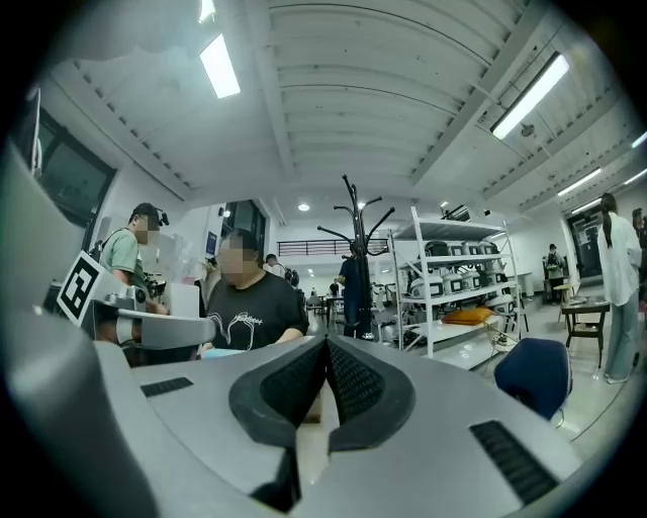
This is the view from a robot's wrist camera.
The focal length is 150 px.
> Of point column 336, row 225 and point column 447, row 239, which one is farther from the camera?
point column 336, row 225
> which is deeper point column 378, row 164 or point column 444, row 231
point column 378, row 164
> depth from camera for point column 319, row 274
approximately 5.14 m
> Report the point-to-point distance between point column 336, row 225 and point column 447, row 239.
approximately 3.65 m
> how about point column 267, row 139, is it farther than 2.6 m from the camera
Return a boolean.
false
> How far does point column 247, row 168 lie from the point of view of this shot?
approximately 1.84 m
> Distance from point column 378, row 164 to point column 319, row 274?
approximately 3.83 m
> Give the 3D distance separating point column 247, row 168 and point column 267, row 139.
approximately 0.59 m
